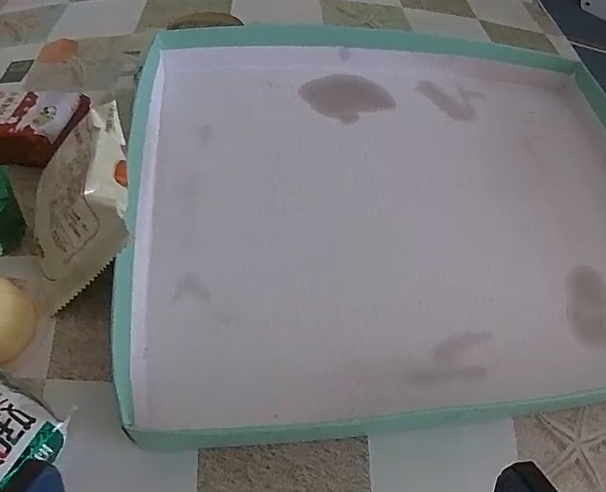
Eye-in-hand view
Compared with the surface at [416, 389], the surface at [435, 215] is farther from the lens by 5.3 centimetres.
In the comparison between the surface at [594, 13] and the surface at [484, 98], the closer to the camera is the surface at [484, 98].
Seen from the camera, the surface at [24, 449] lies at a depth of 15.0 centimetres.
Going straight from the surface at [484, 98] to the surface at [416, 389] covers 21.0 centimetres.
The camera is separated from the surface at [415, 169] by 27.5 centimetres.
